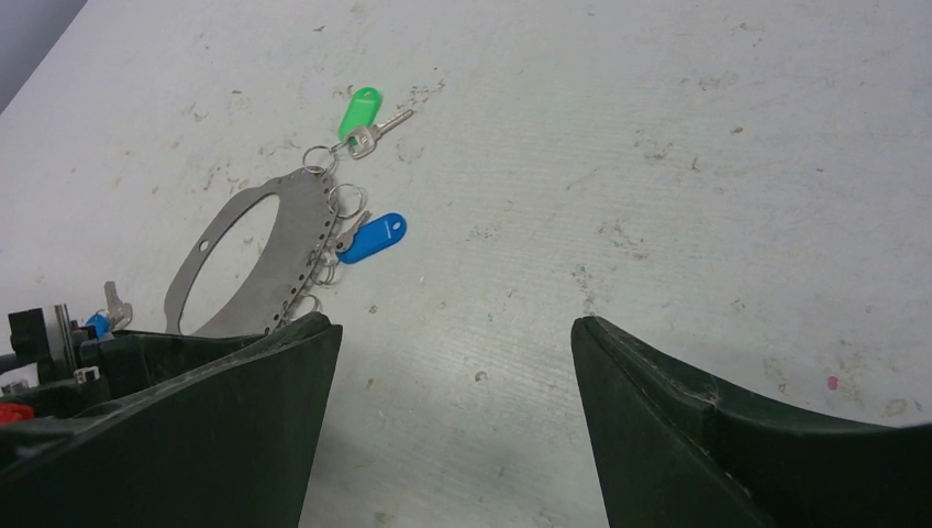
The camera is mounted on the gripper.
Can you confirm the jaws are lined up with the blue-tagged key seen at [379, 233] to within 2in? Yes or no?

No

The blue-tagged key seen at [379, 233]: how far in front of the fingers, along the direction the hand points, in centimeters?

12.3cm

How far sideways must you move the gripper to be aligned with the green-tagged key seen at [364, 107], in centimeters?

6.8cm left

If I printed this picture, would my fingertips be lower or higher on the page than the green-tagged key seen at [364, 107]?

Lower

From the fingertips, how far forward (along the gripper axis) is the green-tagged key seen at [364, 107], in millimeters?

228mm

